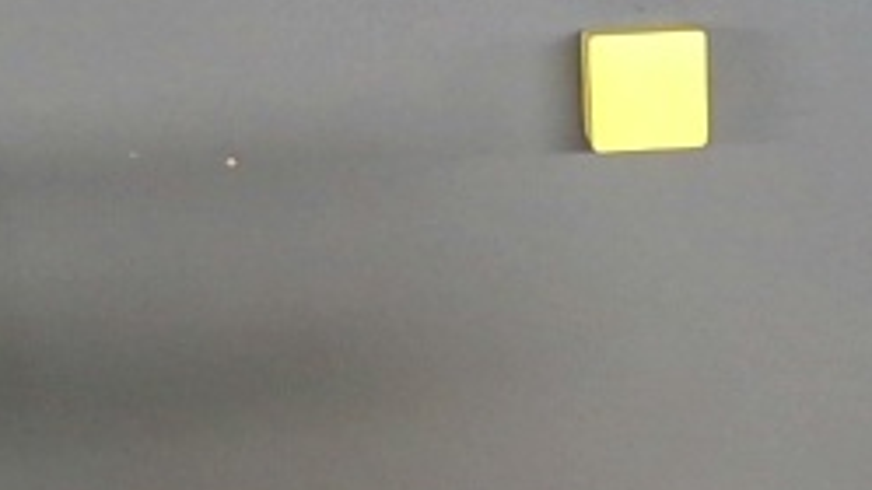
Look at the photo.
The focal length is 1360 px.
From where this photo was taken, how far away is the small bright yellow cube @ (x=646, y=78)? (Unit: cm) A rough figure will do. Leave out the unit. 57
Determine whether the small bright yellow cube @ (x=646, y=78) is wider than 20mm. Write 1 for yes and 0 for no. 1
